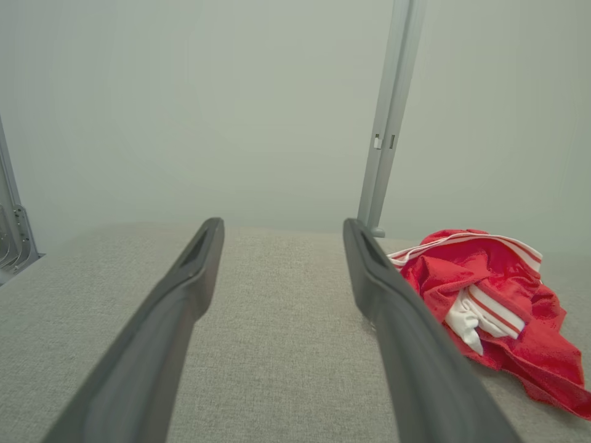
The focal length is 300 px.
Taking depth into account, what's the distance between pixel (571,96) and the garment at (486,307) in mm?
765 mm
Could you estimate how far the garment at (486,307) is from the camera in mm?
275 mm
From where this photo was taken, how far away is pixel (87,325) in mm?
284 mm
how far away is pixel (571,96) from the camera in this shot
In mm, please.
725 mm
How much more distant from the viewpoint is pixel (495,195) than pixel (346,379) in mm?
564 mm
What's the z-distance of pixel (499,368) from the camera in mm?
271 mm
